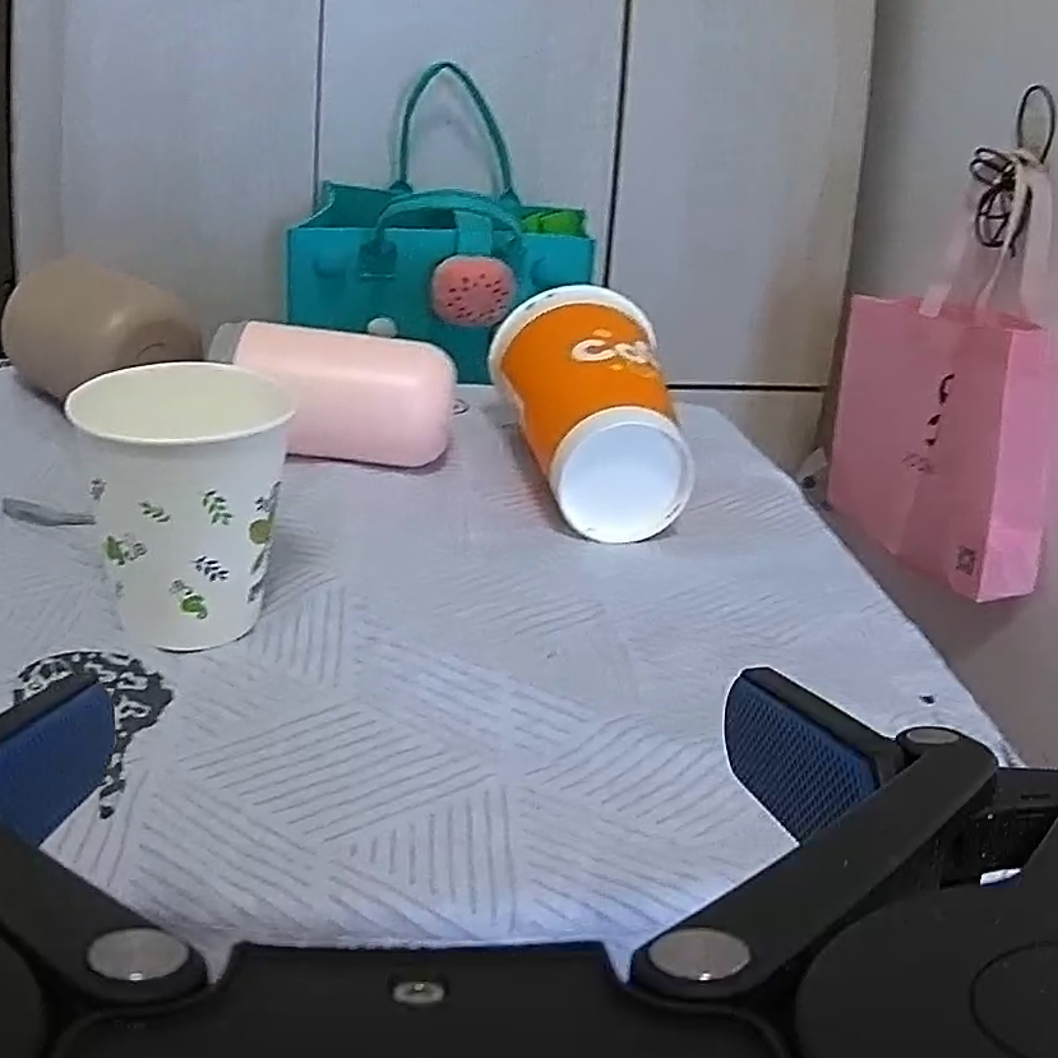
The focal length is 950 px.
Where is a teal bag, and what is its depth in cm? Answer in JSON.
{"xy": [439, 266], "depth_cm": 86.9}
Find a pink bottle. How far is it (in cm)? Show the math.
Position in the image: (363, 409)
Opposite edges: (324, 459), (339, 332)
Apparent size = sqrt((339 - 324)^2 + (459 - 332)^2) = 128 px
Physical size ≈ 6.0 cm
Depth = focal length * physical size / apparent size = 950 * 6.0 / 128 = 44.5 cm
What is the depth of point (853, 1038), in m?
0.045
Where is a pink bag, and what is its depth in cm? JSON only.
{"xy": [943, 438], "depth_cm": 85.3}
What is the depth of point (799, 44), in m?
1.036
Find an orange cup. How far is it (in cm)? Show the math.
Position in the image: (599, 406)
Opposite edges: (526, 448), (665, 382)
Apparent size = sqrt((665 - 526)^2 + (448 - 382)^2) = 154 px
Physical size ≈ 7.0 cm
Depth = focal length * physical size / apparent size = 950 * 7.0 / 154 = 43.2 cm
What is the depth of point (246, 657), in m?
0.305
